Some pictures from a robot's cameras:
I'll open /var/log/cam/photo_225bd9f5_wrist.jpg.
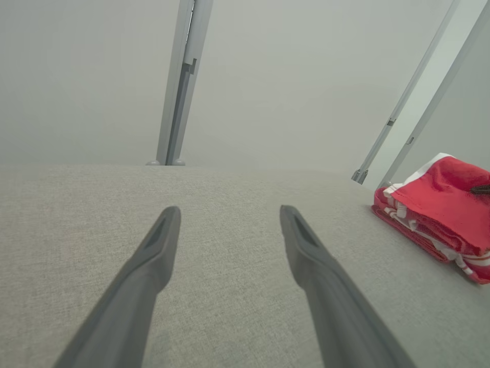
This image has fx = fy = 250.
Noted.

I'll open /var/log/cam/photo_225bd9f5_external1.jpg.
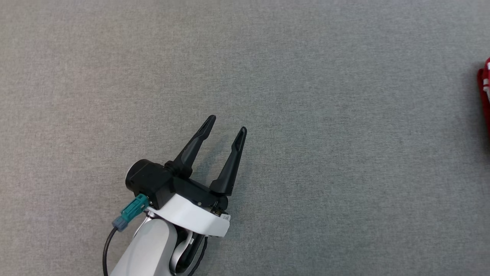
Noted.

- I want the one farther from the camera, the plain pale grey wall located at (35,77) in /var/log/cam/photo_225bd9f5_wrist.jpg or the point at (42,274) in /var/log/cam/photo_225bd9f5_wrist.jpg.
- The plain pale grey wall located at (35,77) in /var/log/cam/photo_225bd9f5_wrist.jpg
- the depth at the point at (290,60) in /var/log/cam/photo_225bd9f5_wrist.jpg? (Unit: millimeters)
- 720 millimetres
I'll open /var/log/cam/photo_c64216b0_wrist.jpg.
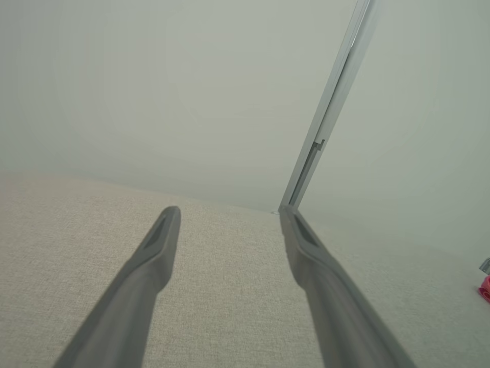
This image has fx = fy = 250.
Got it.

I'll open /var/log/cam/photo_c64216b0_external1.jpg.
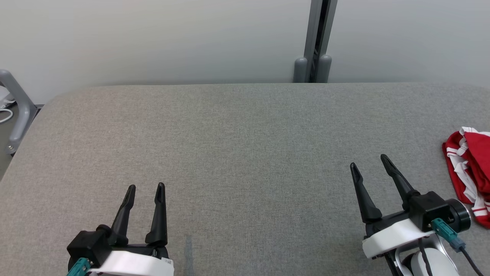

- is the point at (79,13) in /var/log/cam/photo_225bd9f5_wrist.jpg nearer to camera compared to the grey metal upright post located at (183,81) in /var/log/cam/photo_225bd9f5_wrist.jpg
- Yes
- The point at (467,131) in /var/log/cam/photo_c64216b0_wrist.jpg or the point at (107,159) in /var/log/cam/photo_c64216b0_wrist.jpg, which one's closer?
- The point at (107,159) in /var/log/cam/photo_c64216b0_wrist.jpg
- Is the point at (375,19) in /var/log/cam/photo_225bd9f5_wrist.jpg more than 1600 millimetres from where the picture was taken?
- No
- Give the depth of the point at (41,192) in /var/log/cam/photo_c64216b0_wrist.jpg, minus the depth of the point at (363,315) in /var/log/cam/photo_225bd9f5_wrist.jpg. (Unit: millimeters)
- 300 millimetres
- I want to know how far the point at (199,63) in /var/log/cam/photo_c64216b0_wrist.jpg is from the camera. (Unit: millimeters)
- 627 millimetres
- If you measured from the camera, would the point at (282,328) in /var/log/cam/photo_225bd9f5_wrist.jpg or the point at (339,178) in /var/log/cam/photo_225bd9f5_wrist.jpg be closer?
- The point at (282,328) in /var/log/cam/photo_225bd9f5_wrist.jpg
